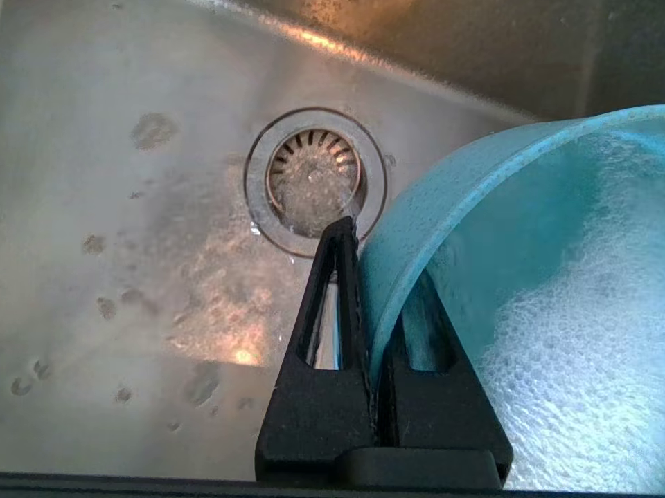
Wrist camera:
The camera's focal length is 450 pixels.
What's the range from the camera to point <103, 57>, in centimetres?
28.7 centimeters

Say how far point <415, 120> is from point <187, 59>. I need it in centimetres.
17.6 centimeters

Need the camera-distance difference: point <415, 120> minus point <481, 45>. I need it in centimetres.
5.5 centimeters

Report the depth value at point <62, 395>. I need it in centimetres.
28.4 centimeters

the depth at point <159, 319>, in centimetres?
30.8 centimeters

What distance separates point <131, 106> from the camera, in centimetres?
29.6 centimeters

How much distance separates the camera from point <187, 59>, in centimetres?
30.3 centimeters

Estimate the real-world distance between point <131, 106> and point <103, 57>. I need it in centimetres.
3.4 centimeters

